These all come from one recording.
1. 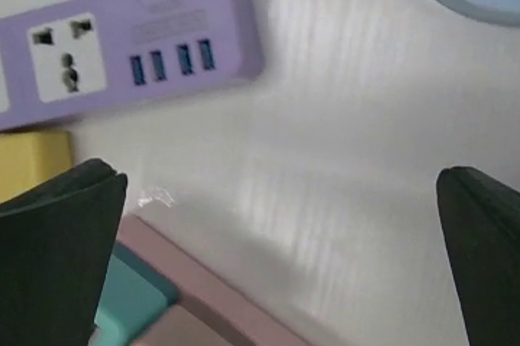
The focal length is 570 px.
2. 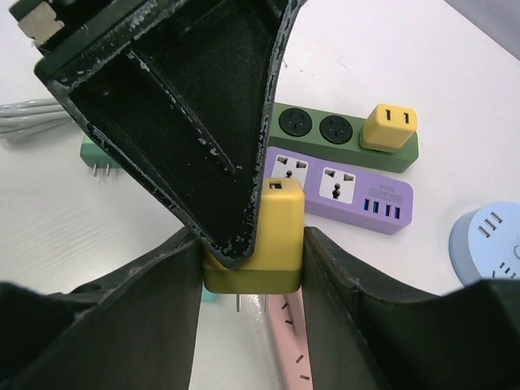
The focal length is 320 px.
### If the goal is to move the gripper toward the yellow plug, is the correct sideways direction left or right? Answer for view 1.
left

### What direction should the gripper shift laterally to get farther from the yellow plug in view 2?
left

